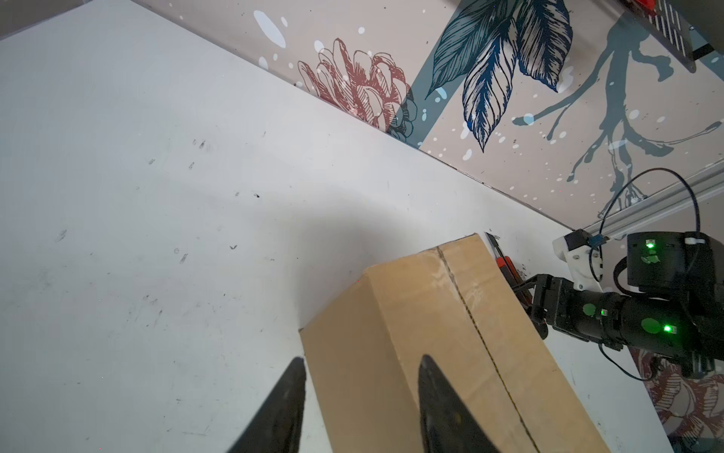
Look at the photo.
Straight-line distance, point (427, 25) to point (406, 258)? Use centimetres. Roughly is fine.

About 44 cm apart.

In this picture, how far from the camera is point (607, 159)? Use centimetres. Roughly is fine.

57 cm.

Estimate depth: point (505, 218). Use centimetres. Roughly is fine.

I'd say 58 cm.

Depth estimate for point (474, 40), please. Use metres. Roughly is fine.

Looks like 0.45 m.

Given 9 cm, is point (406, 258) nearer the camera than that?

no

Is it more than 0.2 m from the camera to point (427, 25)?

yes

